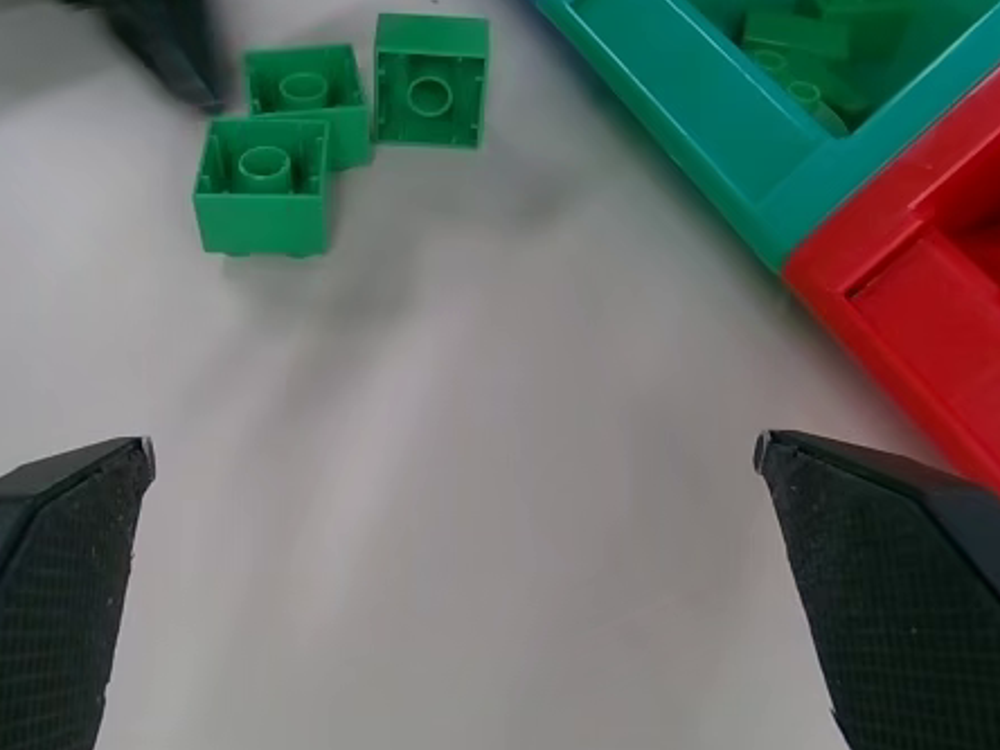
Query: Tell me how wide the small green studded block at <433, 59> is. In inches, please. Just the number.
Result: 1.2
